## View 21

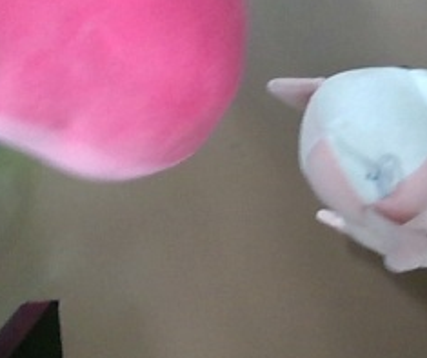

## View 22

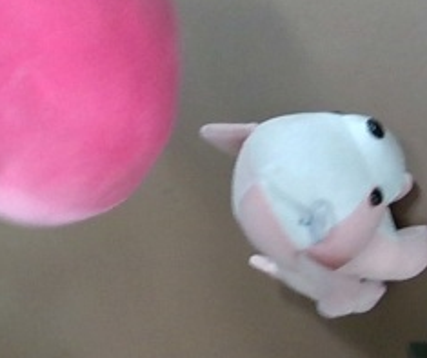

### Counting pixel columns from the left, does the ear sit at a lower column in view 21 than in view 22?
no

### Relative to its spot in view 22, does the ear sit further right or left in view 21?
right

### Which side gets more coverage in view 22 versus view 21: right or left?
right

